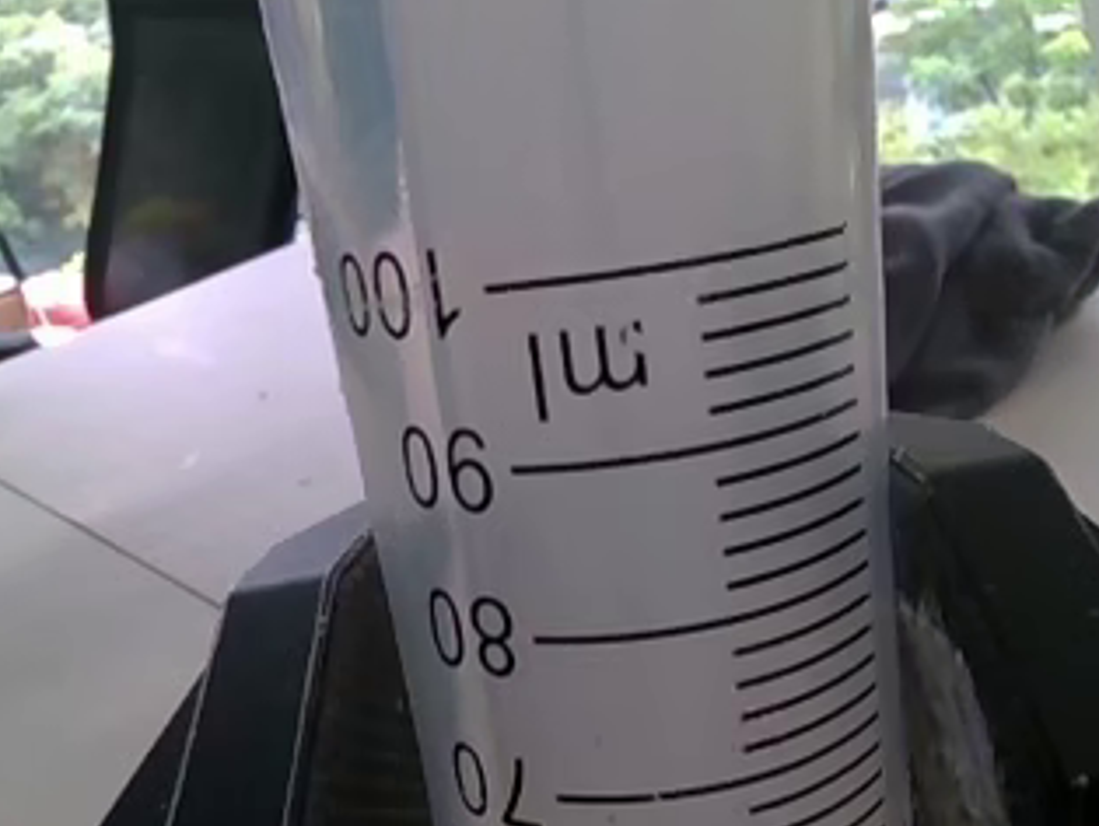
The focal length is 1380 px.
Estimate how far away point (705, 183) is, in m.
0.07
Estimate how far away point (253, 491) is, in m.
0.47
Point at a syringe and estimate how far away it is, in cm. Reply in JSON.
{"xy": [614, 407], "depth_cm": 7.5}
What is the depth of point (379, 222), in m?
0.08
